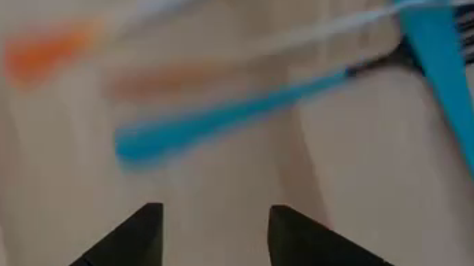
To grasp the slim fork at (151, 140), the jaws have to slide left.
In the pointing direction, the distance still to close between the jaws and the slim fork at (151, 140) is 0.082 meters.
